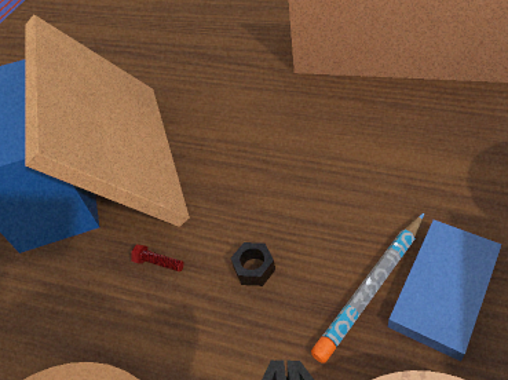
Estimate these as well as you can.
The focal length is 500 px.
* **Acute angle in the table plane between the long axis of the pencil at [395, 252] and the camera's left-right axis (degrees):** 50 deg
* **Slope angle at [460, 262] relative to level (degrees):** 0 deg
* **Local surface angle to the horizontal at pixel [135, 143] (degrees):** 56 deg
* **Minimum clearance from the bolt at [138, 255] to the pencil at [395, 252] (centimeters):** 7.9 centimetres
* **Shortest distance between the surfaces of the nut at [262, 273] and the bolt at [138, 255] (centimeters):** 2.6 centimetres
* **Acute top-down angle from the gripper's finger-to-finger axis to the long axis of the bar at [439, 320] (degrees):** 60 deg
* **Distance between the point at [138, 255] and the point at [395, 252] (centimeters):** 13.2 centimetres
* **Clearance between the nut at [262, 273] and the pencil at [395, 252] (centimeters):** 4.0 centimetres
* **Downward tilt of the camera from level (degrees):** 51 deg
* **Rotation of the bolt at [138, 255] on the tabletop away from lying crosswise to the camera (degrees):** 22 deg
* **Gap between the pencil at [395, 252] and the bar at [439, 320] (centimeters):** 0.5 centimetres
